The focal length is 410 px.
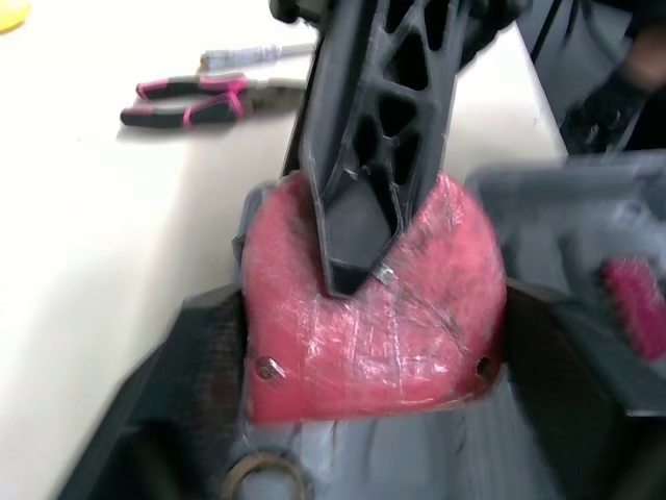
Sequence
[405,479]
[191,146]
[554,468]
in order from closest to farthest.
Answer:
[554,468], [405,479], [191,146]

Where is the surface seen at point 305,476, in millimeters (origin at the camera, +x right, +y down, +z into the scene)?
(-14, 95, 172)

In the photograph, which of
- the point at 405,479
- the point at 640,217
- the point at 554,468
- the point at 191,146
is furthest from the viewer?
the point at 191,146

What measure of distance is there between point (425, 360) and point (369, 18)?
7.1 centimetres

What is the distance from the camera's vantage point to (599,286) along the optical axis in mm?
189

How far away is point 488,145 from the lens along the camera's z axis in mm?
250

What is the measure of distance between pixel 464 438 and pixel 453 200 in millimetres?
118

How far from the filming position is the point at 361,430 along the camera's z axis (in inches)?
6.98

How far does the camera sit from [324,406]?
80 millimetres

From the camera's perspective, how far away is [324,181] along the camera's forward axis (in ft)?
0.267

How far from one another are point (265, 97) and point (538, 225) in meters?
0.210

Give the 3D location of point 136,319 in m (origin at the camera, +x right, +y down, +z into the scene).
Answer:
(-0.116, 0.040, 0.235)

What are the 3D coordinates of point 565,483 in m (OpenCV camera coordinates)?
(0.038, 0.039, 0.068)

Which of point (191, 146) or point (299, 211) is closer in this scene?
point (299, 211)

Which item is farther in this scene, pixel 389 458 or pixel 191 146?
pixel 191 146

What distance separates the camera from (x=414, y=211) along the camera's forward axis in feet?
0.282

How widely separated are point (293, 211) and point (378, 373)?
0.037m

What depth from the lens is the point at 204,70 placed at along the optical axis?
34.7 cm

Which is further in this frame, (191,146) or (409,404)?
(191,146)

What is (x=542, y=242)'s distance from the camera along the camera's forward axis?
0.205 m

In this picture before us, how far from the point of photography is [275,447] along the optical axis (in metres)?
0.178

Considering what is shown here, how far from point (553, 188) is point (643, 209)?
0.043 metres

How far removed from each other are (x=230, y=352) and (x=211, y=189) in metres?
0.216
